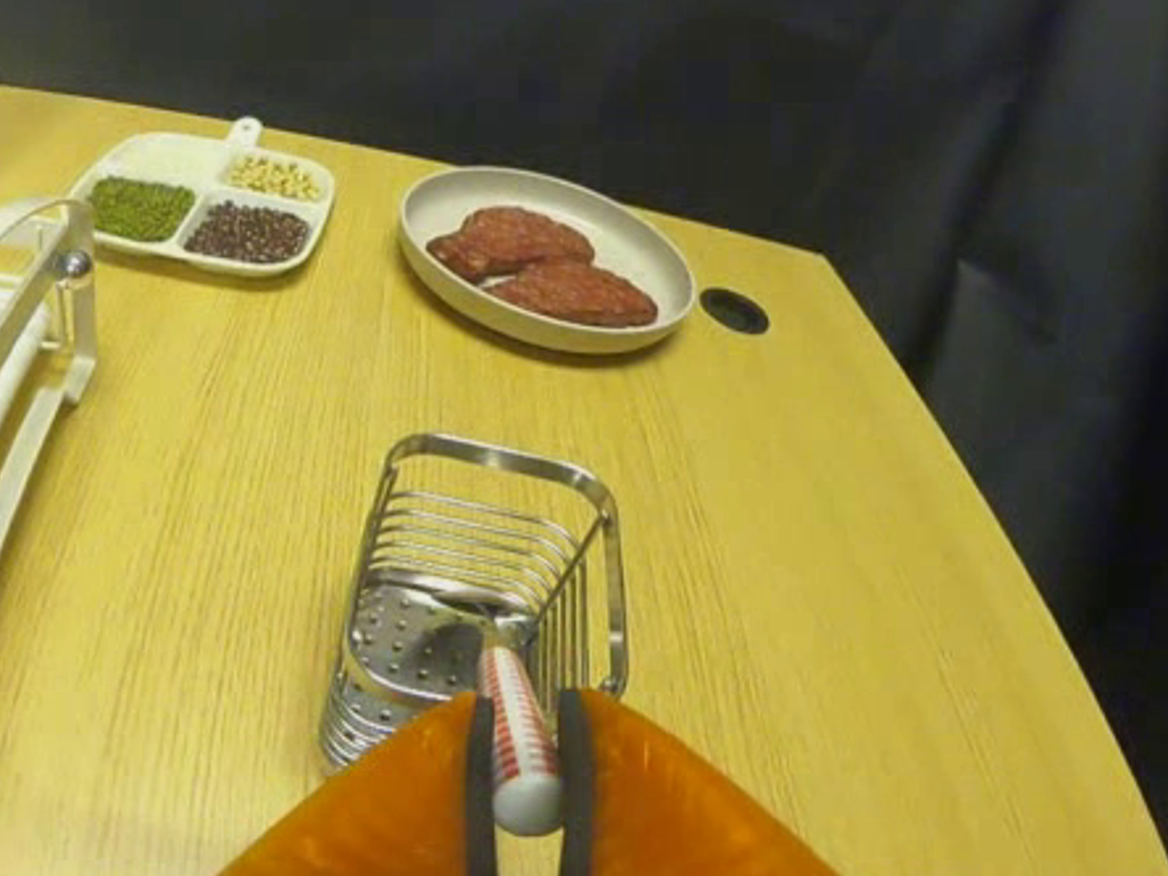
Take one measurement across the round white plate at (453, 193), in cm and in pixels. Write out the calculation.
Actual size ≈ 19.8 cm
Edge pixels: (401, 214), (688, 309)
Size in pixels = √((688 − 401)² + (309 − 214)²) = 302 px
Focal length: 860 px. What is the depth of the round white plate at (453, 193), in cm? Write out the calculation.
Depth = focal length × actual size ÷ size in pixels = 860 × 19.8 ÷ 302 = 56.4 cm
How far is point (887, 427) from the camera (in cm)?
51.6
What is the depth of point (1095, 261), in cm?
78.7
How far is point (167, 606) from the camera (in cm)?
28.0
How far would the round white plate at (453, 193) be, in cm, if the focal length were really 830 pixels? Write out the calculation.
Depth = focal length × actual size ÷ size in pixels = 830 × 19.8 ÷ 302 = 54.4 cm
